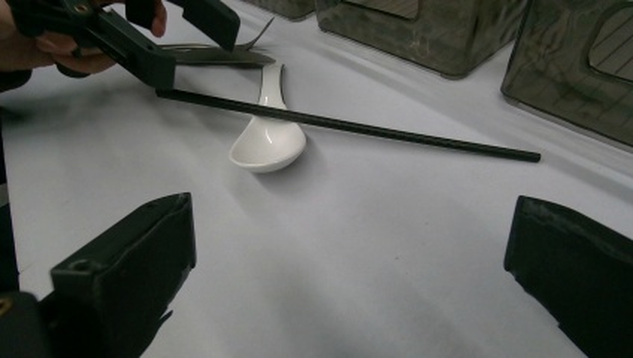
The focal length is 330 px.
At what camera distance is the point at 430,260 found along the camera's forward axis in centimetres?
13.7

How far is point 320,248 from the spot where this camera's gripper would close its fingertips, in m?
0.046

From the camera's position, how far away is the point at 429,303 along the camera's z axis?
0.412ft

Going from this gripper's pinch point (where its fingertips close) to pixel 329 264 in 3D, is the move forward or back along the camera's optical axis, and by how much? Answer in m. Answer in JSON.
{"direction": "forward", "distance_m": 0.032}

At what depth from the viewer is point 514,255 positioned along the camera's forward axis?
8.0cm

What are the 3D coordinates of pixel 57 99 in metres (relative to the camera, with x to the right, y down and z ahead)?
(-0.244, -0.075, 0.303)

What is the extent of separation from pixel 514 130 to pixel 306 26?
212mm

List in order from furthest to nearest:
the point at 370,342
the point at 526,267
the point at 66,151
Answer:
the point at 66,151
the point at 370,342
the point at 526,267

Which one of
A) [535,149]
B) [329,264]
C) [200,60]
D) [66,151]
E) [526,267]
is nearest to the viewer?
[526,267]

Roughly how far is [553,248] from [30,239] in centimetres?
25.1

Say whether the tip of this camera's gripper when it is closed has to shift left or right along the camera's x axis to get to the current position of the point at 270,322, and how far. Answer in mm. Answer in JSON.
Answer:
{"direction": "left", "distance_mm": 27}

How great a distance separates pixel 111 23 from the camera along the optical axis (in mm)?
158

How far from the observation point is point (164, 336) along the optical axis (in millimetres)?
136

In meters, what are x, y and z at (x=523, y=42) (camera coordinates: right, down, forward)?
(0.106, -0.070, 0.164)

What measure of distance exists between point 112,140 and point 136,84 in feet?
0.262

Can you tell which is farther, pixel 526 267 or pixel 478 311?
pixel 478 311

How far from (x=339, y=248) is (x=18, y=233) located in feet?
0.641

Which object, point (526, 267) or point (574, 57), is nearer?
point (526, 267)

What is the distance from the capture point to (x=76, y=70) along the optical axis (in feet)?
0.765

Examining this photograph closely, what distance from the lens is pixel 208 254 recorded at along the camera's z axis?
159 mm

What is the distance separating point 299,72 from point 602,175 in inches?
7.78

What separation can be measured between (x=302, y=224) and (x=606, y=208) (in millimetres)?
134

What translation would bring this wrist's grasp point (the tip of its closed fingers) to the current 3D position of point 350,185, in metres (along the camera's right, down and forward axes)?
(0.009, -0.003, 0.059)

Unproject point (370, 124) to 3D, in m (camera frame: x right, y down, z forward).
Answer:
(0.034, -0.033, 0.199)

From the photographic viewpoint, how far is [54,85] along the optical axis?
0.322m

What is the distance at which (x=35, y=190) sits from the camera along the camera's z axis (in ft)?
0.720
